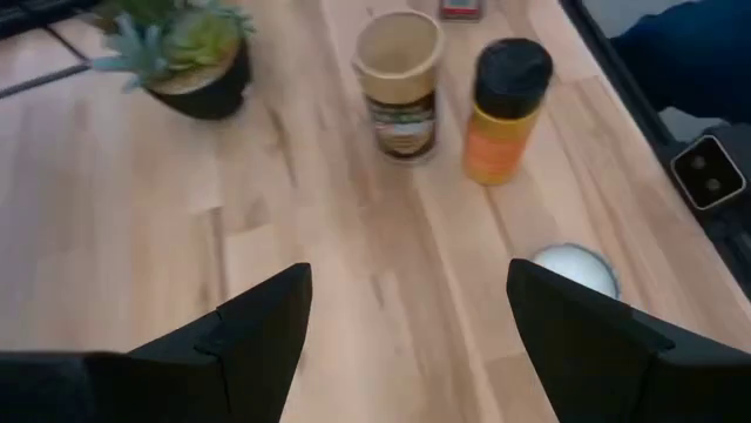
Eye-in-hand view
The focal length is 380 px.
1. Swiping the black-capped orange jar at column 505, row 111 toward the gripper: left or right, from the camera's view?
left
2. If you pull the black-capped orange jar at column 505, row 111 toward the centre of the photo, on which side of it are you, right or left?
left
